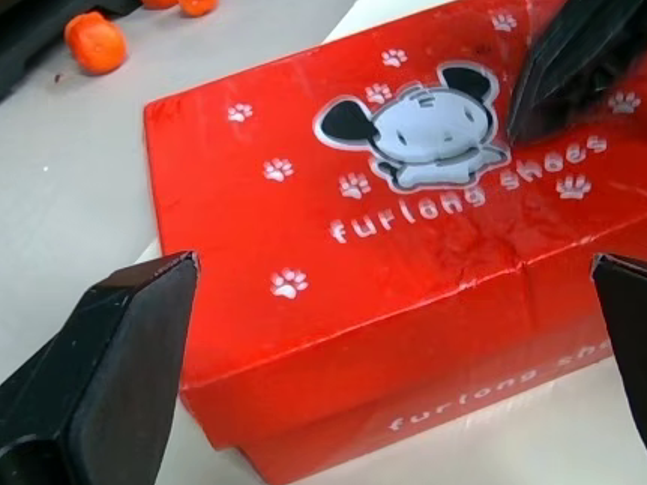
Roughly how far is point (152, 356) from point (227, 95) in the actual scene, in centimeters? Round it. ~18cm
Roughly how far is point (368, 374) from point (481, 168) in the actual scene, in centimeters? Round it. ~7cm
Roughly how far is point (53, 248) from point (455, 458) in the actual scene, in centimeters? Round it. ~24cm
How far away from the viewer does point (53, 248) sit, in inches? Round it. That's 13in.
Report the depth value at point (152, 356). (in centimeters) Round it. Looks like 8cm.
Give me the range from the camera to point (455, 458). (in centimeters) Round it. I'd estimate 20cm.
